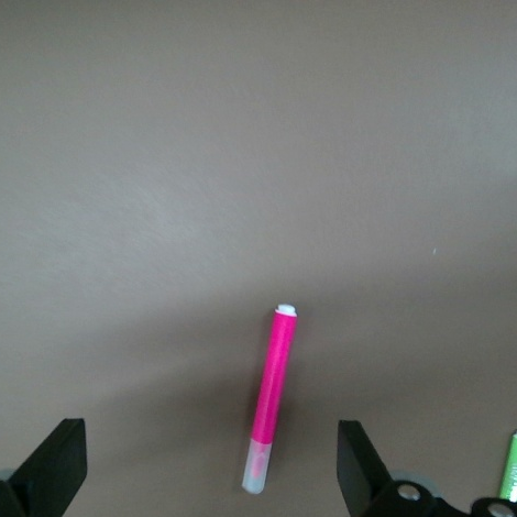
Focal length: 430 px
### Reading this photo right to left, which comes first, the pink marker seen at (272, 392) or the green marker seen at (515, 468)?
the green marker

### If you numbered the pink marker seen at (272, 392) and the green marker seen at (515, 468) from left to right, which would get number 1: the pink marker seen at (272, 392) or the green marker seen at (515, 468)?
the pink marker

